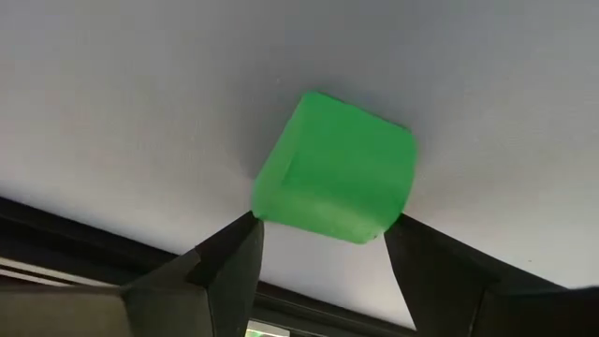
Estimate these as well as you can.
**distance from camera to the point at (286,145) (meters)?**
The point at (286,145) is at a depth of 0.08 m.

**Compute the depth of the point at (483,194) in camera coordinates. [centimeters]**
The camera is separated from the point at (483,194) by 10 cm.

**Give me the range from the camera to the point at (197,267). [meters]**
From the lens, the point at (197,267) is about 0.06 m away.

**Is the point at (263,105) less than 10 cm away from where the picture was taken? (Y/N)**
Y.

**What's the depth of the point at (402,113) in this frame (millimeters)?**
The estimated depth of the point at (402,113) from the camera is 73 mm.

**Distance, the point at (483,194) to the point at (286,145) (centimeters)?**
The point at (483,194) and the point at (286,145) sit about 7 cm from each other.

